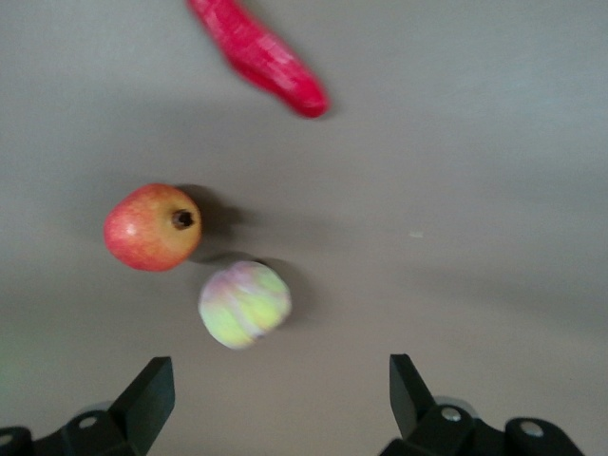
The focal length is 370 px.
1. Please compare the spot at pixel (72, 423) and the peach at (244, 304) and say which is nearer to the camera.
the spot at pixel (72, 423)
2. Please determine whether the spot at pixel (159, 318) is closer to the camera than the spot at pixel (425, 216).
no
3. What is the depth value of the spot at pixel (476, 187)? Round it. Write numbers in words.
twelve inches
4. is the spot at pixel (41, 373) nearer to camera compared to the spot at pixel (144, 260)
no
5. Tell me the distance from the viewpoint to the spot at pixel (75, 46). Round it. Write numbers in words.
thirteen inches
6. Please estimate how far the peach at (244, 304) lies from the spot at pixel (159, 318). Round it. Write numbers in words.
six inches
